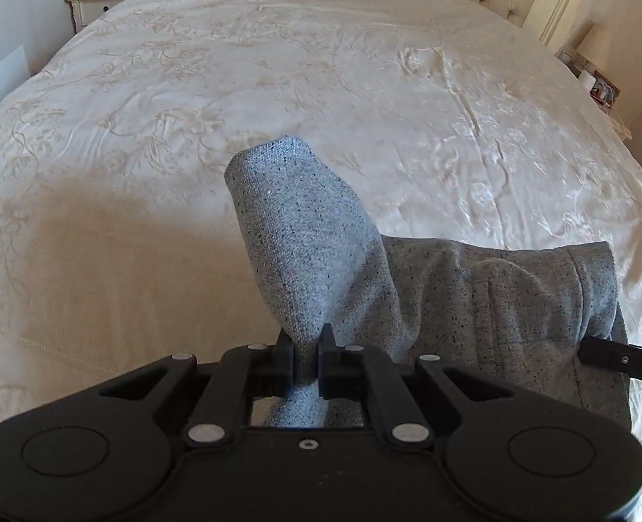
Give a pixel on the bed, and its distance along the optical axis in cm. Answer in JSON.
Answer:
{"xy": [261, 63], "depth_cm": 53.3}

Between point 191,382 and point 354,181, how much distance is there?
35.6cm

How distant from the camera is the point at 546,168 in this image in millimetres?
570

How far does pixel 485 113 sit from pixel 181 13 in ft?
2.45

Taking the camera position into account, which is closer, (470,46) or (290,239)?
(290,239)

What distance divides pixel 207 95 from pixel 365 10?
0.74 meters

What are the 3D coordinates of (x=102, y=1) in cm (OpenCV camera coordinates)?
(-96.4, -114.8, 96.5)

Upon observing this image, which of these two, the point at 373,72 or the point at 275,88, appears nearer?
the point at 275,88

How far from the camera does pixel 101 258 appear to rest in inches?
11.30

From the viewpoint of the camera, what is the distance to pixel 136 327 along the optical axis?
26.5cm

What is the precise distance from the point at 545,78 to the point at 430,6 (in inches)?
19.56

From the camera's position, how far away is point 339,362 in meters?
0.10

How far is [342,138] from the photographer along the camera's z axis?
0.45 m

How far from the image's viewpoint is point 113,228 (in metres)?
0.31

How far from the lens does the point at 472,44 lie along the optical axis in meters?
0.90

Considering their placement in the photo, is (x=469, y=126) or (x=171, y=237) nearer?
(x=171, y=237)

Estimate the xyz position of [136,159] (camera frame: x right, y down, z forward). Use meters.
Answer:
(-0.222, -0.122, 0.361)

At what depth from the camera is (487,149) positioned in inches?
21.12
